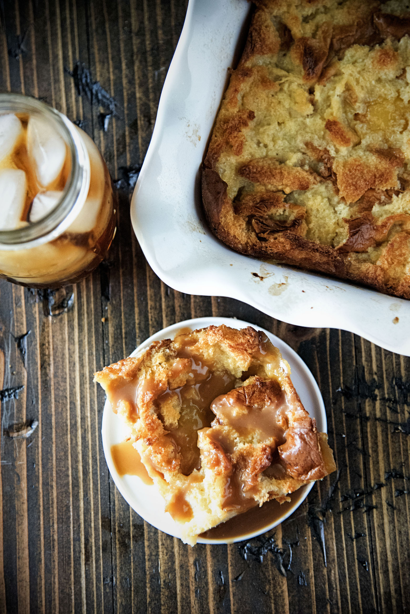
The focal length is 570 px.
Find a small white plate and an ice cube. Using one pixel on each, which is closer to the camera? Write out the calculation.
Small white plate: at (149, 492), depth ≈ 35.2 cm
Ice cube: at (45, 150), depth ≈ 29.0 cm
Comparison: 29.0 < 35.2
Closer to the camera: ice cube
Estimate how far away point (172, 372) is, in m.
0.323
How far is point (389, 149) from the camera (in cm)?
33.6
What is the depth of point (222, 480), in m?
0.308
